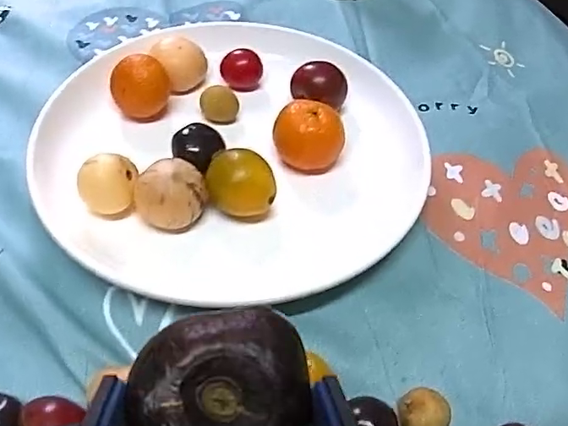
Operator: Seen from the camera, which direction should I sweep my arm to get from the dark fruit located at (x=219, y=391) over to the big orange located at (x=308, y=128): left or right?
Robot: Right.
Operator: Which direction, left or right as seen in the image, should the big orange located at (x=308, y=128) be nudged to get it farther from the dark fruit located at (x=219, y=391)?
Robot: Right.
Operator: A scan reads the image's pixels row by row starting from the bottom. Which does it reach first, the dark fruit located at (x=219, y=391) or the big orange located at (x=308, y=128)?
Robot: The dark fruit.
